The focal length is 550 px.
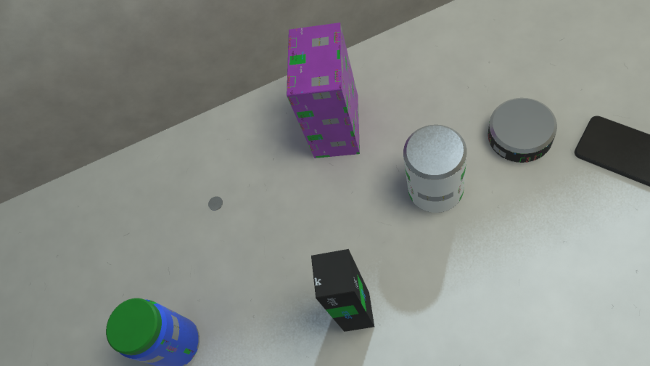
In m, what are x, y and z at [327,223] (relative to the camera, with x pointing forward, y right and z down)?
(0.758, 0.003, 0.055)

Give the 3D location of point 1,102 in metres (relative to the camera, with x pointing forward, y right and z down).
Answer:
(0.952, -0.556, -0.139)

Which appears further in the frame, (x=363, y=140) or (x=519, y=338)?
(x=363, y=140)

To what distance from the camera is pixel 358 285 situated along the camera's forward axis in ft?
1.89

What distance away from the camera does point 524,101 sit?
2.430 ft

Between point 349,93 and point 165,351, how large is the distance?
39.0 cm

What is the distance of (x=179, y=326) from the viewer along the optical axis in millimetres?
665

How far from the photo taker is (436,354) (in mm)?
659

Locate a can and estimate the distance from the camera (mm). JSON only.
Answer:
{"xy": [435, 168], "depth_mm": 642}

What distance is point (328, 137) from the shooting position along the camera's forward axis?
751 millimetres

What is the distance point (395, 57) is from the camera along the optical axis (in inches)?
33.64

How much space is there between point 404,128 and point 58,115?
65.2 cm

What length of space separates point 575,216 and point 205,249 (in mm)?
492

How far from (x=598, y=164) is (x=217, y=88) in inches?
28.44

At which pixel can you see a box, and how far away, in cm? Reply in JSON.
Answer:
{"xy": [323, 90], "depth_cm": 65.4}

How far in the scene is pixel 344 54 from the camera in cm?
70.6

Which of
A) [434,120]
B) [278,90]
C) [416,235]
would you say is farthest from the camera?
[278,90]

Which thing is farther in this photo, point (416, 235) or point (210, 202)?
point (210, 202)

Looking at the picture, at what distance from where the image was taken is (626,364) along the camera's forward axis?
2.024ft

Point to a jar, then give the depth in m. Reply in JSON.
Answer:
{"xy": [151, 333], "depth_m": 0.609}
